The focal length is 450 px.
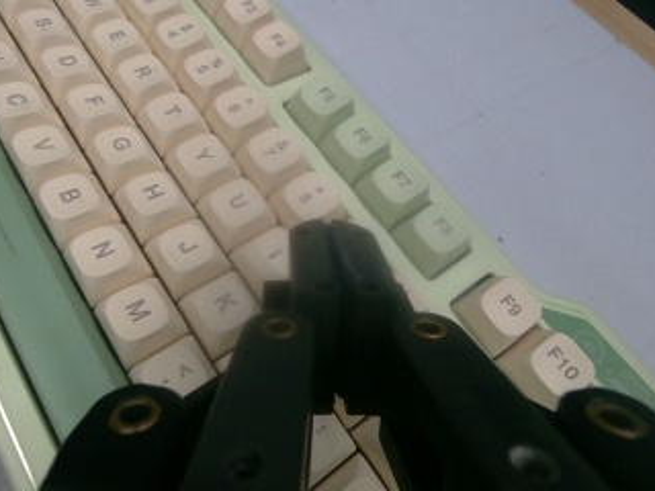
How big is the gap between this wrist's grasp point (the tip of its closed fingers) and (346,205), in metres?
0.03

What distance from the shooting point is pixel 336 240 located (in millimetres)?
95

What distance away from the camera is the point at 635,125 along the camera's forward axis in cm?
25.9

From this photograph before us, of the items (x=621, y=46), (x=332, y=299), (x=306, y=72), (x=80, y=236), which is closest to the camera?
(x=332, y=299)

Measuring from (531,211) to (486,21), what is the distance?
0.14 metres

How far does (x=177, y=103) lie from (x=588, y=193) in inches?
7.53

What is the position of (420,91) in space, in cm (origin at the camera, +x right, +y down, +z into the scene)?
(4.5, -7.6, 22.3)

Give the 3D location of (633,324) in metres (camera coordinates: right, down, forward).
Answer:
(0.123, 0.032, 0.189)

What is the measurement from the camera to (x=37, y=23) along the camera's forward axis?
0.14 metres

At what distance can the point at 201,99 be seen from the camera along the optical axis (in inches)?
5.48

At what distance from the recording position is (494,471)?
0.05 metres

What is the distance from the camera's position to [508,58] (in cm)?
25.8

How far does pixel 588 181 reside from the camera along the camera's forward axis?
225 millimetres

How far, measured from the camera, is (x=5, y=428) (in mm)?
93

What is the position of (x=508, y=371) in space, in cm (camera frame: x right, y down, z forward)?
(4.8, 3.4, 12.4)

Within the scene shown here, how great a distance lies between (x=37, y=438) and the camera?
9.3 cm

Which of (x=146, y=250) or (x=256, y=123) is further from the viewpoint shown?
(x=256, y=123)

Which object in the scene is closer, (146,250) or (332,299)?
(332,299)

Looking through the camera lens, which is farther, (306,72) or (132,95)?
(306,72)

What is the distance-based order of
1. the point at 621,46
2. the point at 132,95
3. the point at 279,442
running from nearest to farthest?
1. the point at 279,442
2. the point at 132,95
3. the point at 621,46

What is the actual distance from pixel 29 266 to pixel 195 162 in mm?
52

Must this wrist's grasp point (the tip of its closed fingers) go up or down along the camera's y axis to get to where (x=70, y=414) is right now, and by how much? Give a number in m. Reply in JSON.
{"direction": "down", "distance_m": 0.030}

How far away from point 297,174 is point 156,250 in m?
0.05

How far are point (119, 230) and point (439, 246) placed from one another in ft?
0.29

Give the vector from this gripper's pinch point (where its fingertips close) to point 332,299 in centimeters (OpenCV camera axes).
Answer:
(0.2, 0.3, -3.4)

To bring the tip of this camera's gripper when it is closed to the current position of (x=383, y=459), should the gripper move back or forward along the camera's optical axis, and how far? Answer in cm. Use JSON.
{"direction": "back", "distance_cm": 2.1}

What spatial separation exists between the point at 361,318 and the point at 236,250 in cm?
5.4
